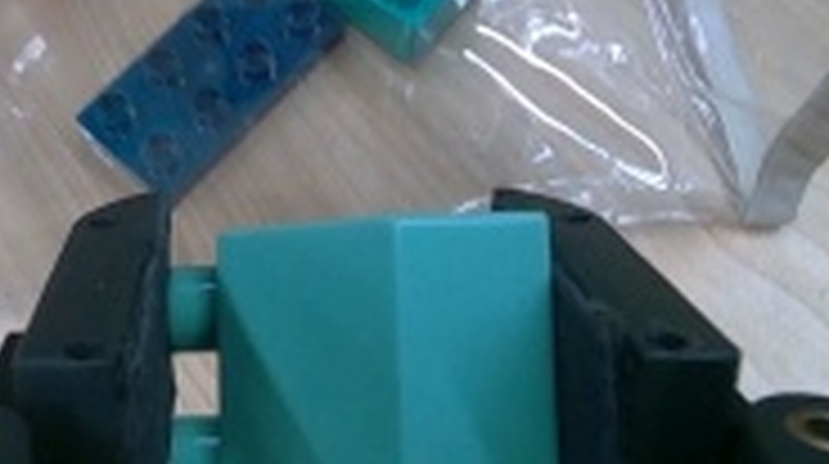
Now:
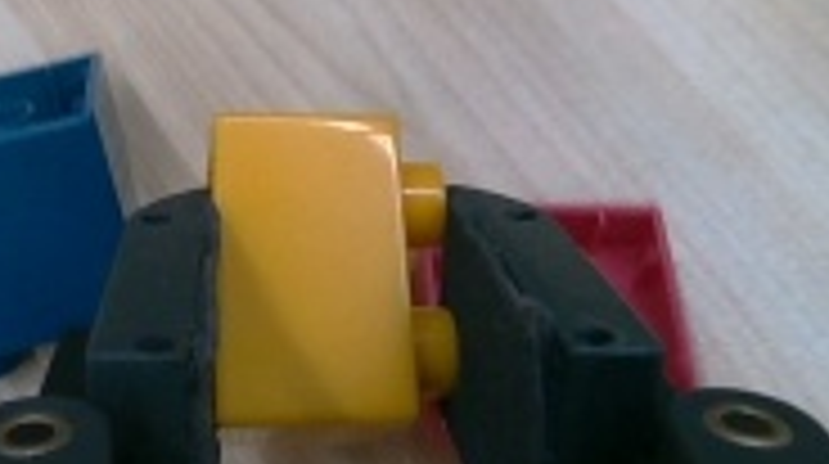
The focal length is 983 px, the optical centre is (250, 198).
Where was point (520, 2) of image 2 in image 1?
hidden
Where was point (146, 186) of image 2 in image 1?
out of view
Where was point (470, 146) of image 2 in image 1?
out of view
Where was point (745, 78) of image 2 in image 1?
out of view
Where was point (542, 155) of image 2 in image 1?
out of view
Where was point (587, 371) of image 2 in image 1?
on the gripper
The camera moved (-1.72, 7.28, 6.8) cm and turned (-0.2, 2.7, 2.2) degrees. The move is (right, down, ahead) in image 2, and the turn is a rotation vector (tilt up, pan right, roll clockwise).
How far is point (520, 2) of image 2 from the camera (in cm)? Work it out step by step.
Match in image 1: hidden, so can't triangulate
Estimated depth ≈ 15.2 cm
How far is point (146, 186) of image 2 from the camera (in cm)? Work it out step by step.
Match in image 1: out of view, so can't triangulate
Estimated depth ≈ 14.6 cm
